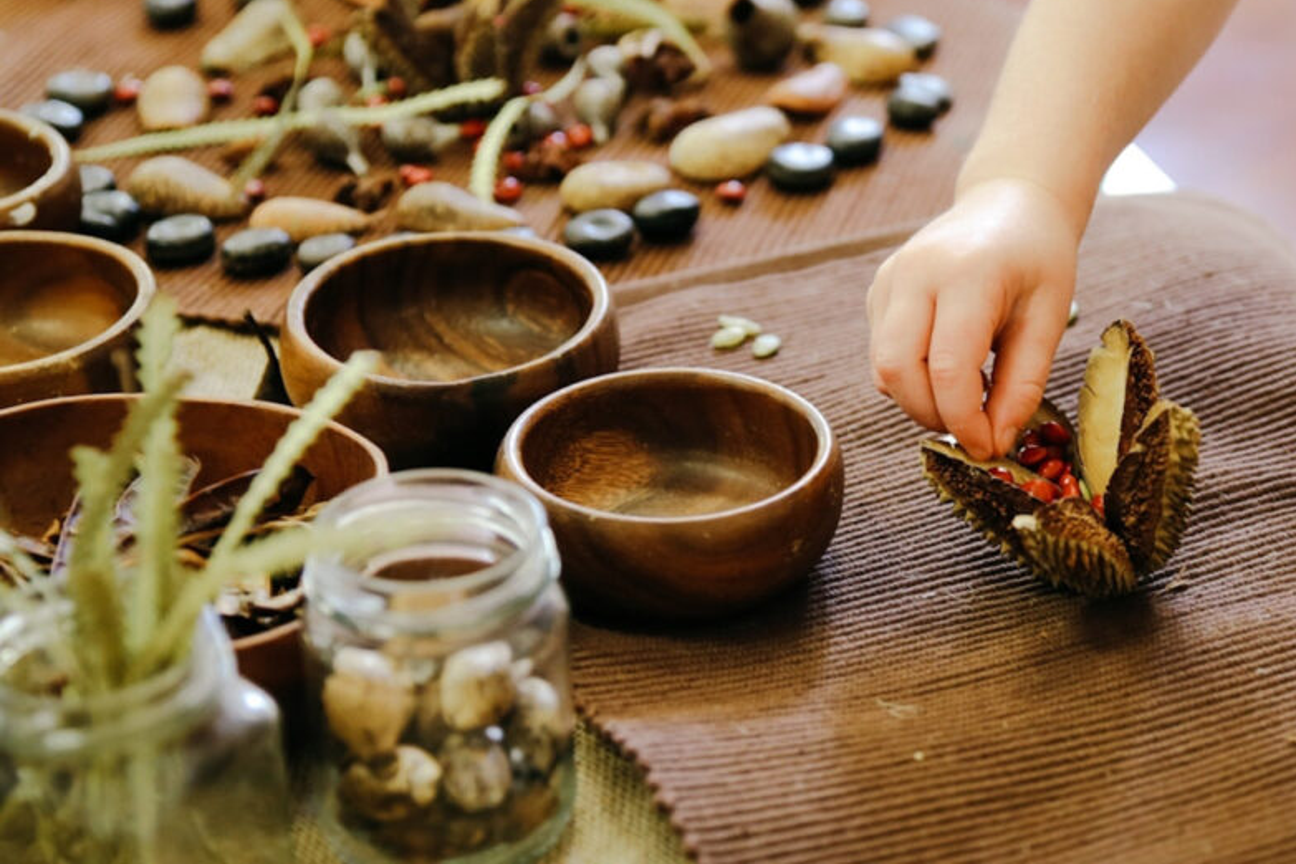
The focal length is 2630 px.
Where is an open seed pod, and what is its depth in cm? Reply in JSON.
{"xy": [1084, 477], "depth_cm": 86.9}
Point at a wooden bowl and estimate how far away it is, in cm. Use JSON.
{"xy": [679, 490], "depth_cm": 86.1}
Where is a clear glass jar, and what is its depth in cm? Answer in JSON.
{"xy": [437, 672], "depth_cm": 70.5}
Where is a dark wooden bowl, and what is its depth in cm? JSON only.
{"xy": [447, 340], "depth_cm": 93.4}
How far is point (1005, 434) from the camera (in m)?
0.850
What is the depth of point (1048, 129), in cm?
93.5
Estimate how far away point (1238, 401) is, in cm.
94.2
